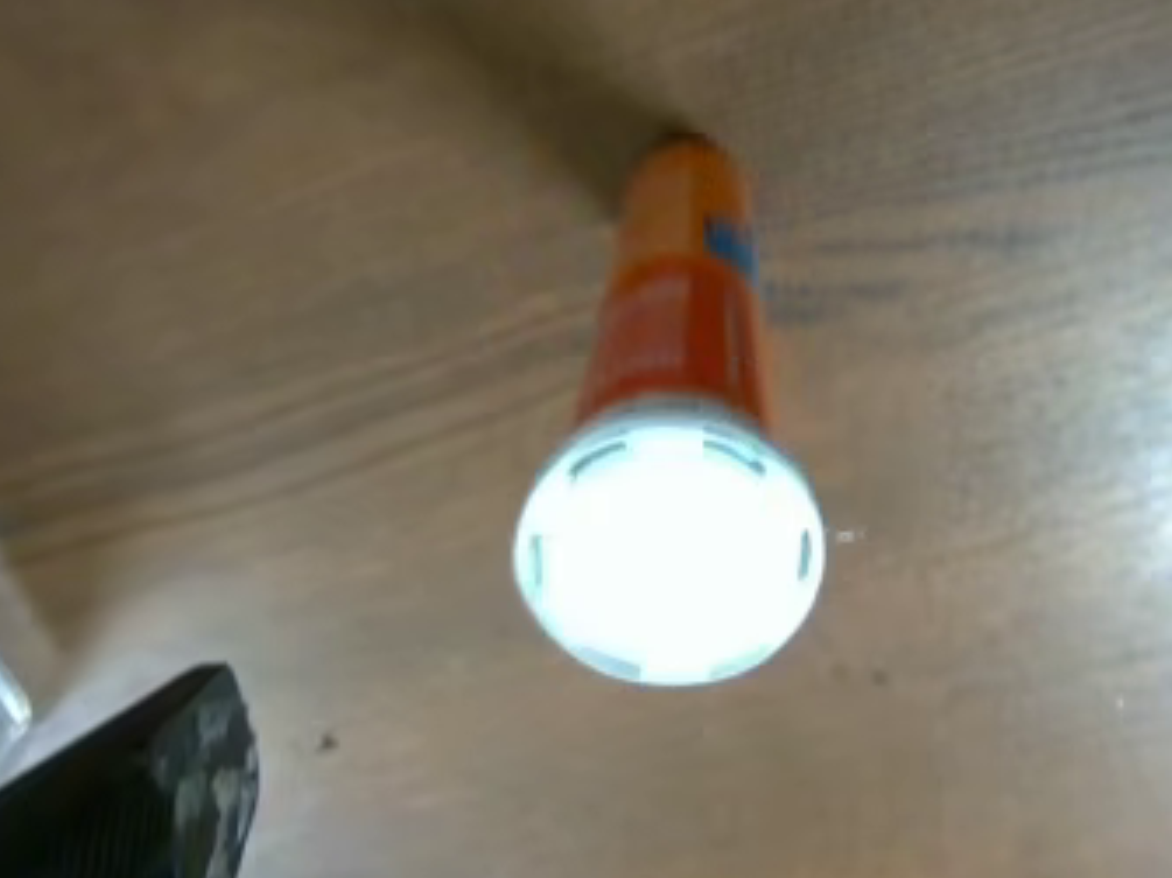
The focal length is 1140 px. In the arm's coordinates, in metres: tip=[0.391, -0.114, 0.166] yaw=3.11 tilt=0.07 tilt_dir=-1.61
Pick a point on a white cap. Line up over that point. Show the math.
White cap: at (669, 526)
Where the gripper would land: (693, 531)
Error right in the picture ≈ -0.002 m
Error up in the picture ≈ 0.001 m
Picture right, in the arm's axes = (cos(yaw), sin(yaw)) = (cos(3.11), sin(3.11)) = (-1.000, 0.032)
Picture up, in the arm's axes = (-sin(yaw), cos(yaw)) = (-0.032, -1.000)
Move = error right * picture right + error up * picture up = -0.002 * (-1.000, 0.032) + 0.001 * (-0.032, -1.000) = (0.002, -0.001) m
New position = tip + move = (0.391, -0.114) + (0.002, -0.001) = (0.393, -0.115) m
Distance to move = sqrt(0.002^2 + (-0.001)^2) = 0.002 m
Lined up before the move (within 0.02 m)? 0.002 < 0.02, so yes
